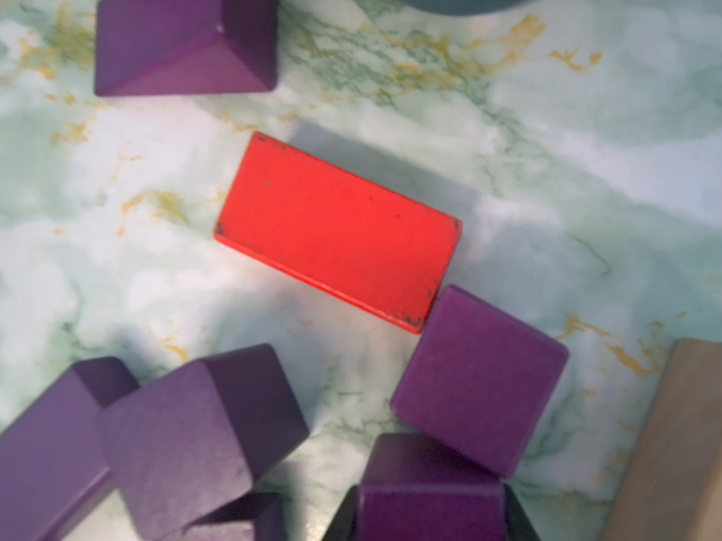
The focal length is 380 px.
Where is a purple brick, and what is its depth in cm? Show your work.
Pixel: (475, 387)
Opposite edges: (415, 350), (542, 413)
Apparent span = sqrt((542 - 415)^2 + (413 - 350)^2) = 142 px
Real span ≈ 3.0 cm
Depth = focal length * real span / apparent span = 380 * 3.0 / 142 = 8.0 cm
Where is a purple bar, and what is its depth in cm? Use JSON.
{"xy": [431, 501], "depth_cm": 7.3}
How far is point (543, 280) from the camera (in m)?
0.109
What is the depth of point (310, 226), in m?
0.099
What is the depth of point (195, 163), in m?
0.118
